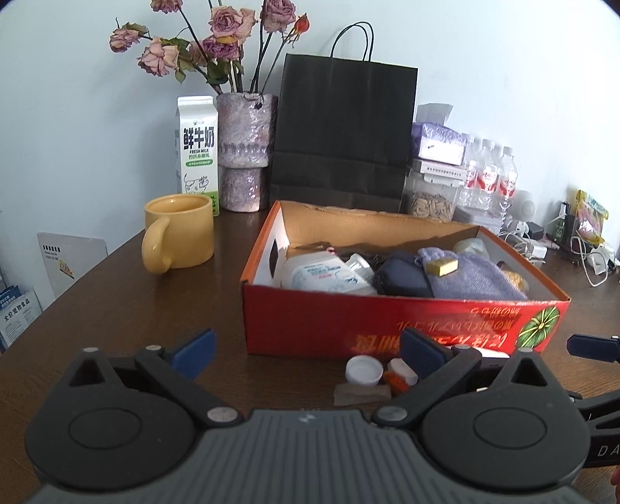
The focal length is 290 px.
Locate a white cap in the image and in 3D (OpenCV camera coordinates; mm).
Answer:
(362, 370), at (43, 87, 211)

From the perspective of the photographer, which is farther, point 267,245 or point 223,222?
point 223,222

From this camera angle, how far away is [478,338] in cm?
22.0

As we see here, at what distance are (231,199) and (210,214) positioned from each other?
216 mm

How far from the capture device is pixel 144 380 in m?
0.08

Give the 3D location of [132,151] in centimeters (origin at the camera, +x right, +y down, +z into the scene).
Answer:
(-46.3, -28.4, 62.6)

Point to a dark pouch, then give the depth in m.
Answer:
[403,277], 0.273 m

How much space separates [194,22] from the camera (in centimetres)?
47.0

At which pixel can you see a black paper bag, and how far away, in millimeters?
(345,132), 494 millimeters

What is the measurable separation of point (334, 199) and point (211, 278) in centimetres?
30.0

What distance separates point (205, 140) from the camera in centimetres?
46.7

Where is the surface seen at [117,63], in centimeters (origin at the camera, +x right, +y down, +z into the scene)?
(-51.2, -52.4, 51.7)

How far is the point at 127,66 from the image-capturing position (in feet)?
1.72

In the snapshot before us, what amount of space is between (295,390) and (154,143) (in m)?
0.69

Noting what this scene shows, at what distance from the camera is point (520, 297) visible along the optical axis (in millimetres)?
224

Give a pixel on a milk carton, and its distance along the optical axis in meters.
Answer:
(198, 155), 0.470 meters

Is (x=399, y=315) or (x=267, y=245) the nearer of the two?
(x=399, y=315)

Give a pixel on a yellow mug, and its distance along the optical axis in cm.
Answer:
(178,231), 32.4 cm

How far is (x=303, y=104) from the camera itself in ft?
1.57

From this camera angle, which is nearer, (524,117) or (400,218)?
(400,218)

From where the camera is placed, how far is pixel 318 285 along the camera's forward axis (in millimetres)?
261

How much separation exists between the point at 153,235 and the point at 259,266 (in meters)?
0.14

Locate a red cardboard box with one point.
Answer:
(403, 322)
